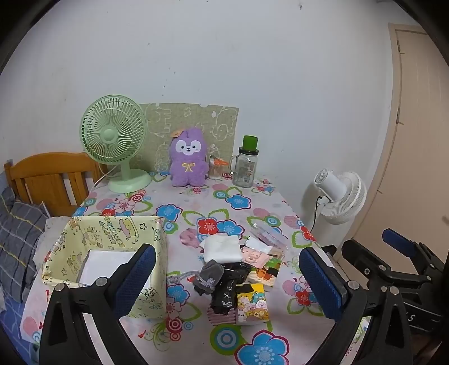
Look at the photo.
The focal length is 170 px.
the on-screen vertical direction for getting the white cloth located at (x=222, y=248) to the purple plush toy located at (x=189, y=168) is up
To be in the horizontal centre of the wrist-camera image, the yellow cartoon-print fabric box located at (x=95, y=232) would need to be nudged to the right.
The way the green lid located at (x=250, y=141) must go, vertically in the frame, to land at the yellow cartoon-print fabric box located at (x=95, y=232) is down.
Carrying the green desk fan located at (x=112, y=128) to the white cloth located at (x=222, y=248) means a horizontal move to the right in the frame.
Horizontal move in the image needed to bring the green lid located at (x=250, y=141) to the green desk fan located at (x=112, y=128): left.
